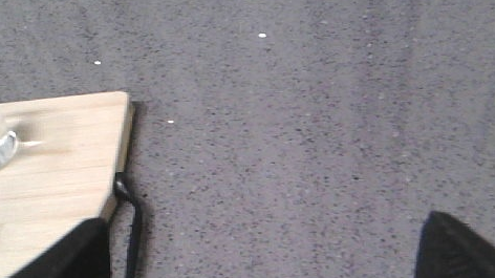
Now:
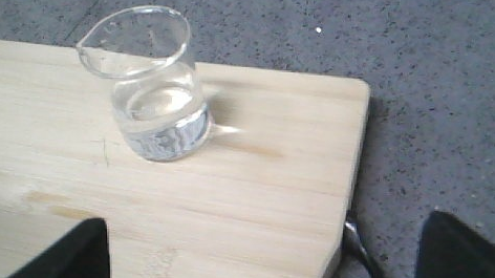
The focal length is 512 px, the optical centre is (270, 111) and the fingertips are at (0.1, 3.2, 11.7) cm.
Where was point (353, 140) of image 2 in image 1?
[117, 130]
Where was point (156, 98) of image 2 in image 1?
out of view
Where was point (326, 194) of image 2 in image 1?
[101, 166]
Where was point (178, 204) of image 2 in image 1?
[1, 198]
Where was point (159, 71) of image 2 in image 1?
out of view
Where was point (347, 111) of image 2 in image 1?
[113, 113]
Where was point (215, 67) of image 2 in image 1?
[15, 104]
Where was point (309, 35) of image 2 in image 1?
[91, 67]
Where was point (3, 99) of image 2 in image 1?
out of view
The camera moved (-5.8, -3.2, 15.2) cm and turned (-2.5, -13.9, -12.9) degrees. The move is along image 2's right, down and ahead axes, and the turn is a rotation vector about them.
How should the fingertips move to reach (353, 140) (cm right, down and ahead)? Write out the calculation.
Match in image 1: (117, 130)
Lens distortion: small
Without the rotation = (117, 130) rotated by (2.5, 13.9, 12.9) degrees = (247, 88)
Disparity in x = 247 − 353 = -106 px
Pixels from centre = 247 − 270 = -23 px
Depth = (focal length × move right − pixels from centre × move ahead) / disparity = (512 × (-5.8) − (-23) × 15.2) / (-106) = (-2969.6 − (-349.6)) / (-106) = -2620 / (-106) = 24.7 cm
Right of the camera = (x − centre x) × depth / focal length = (353 − 270) × 24.7 / 512 = 4.0 cm
Down from the camera = (y − centre y) × depth / focal length = (140 − 111) × 24.7 / 512 = 1.4 cm
From the fingertips = (right, down, depth) − fingertips = (4.0, 1.4, 24.7) − (0.1, 3.2, 11.7) = (3.9, -1.8, 13.0) cm
Between the fingers? no
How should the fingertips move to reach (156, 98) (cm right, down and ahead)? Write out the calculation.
Match in image 1: out of view, so can't triangulate
Depth by eye ≈ 22.8 cm
Right of the camera = (x − centre x) × depth / focal length = (156 − 270) × 22.8 / 512 = -5.1 cm
Down from the camera = (y − centre y) × depth / focal length = (98 − 111) × 22.8 / 512 = -0.6 cm
From the fingertips = (right, down, depth) − fingertips = (-5.1, -0.6, 22.8) − (0.1, 3.2, 11.7) = (-5.2, -3.8, 11.1) cm
Between the fingers? no
